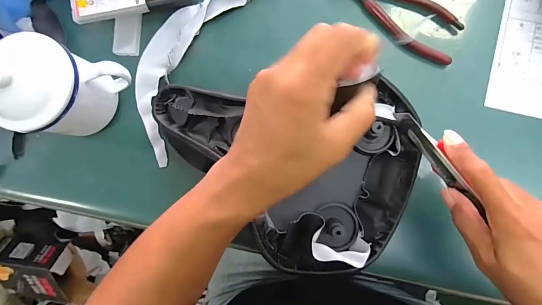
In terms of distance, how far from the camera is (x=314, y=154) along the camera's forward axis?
0.641ft

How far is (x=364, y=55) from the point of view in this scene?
7.60 inches

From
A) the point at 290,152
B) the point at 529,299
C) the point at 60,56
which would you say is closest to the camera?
the point at 290,152

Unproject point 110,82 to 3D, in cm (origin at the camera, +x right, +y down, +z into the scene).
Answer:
(-16.7, -7.4, 34.3)

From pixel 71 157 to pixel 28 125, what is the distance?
130mm

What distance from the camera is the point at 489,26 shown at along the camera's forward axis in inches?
13.10

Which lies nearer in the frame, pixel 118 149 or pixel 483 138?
pixel 483 138

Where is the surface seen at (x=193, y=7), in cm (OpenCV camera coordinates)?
(-8.6, -16.1, 35.7)

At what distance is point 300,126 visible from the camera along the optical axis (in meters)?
0.190

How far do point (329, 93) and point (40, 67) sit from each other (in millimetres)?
236

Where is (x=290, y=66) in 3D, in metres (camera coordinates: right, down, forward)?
(0.012, -0.051, 0.190)

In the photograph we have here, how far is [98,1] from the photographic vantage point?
34.4 centimetres

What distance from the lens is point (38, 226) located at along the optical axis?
685 mm

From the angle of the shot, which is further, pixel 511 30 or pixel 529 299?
pixel 511 30

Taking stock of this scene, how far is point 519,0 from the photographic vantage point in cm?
33.4

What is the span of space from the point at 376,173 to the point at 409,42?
0.482 ft

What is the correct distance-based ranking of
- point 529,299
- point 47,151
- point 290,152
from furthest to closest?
point 47,151
point 529,299
point 290,152

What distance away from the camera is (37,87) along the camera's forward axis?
0.268 meters

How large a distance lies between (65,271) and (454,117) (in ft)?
2.356

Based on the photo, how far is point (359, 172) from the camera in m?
0.314

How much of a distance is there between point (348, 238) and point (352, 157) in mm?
75

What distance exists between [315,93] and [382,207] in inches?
6.46
